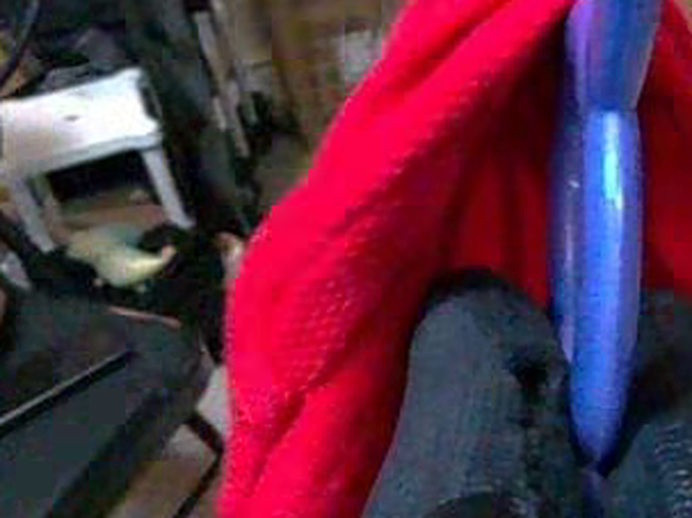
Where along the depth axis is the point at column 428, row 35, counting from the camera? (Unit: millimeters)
Roughly 88 mm
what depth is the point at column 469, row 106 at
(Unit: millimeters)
Roughly 84 mm
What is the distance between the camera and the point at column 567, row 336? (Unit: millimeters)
Roughly 78 mm
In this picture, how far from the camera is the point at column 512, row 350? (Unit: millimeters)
Roughly 74 mm
